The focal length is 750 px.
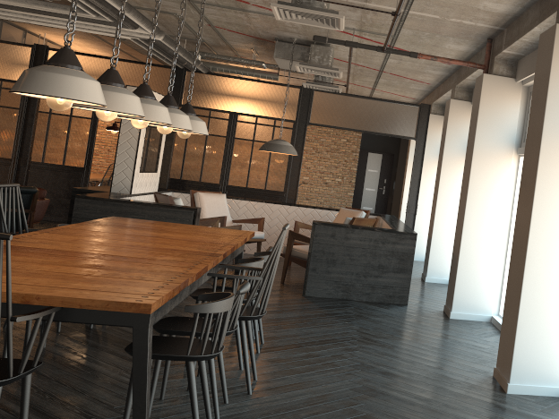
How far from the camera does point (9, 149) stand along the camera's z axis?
1414 cm

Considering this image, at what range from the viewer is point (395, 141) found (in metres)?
19.9

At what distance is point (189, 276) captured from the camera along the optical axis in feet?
13.4

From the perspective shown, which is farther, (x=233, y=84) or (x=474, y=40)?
(x=233, y=84)

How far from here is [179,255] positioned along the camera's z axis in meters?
4.86

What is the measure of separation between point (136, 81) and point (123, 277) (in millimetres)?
9426

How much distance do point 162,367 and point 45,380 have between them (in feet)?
2.26

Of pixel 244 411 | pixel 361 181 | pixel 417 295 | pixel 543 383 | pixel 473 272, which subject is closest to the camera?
pixel 244 411

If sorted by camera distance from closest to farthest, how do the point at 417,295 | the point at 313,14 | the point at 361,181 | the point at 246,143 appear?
the point at 313,14 < the point at 417,295 < the point at 246,143 < the point at 361,181

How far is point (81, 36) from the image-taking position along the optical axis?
13894mm

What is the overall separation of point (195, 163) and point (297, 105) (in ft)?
7.41

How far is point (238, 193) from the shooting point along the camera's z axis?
13904 millimetres

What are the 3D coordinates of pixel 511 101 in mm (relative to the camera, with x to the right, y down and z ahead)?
(2433, -1161, 7747)

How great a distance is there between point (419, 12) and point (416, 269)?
5.58 meters

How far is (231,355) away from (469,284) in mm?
3110

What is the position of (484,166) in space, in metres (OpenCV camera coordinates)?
(2.13, -0.45, 7.80)

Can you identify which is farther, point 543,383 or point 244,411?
point 543,383

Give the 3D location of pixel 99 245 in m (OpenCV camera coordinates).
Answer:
(-0.99, 0.21, 4.98)

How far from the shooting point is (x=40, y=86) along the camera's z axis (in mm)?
3479

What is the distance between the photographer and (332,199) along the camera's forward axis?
57.4ft

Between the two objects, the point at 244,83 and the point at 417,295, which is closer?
the point at 417,295

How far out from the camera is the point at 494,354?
20.7 feet

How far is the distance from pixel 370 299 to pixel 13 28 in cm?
822
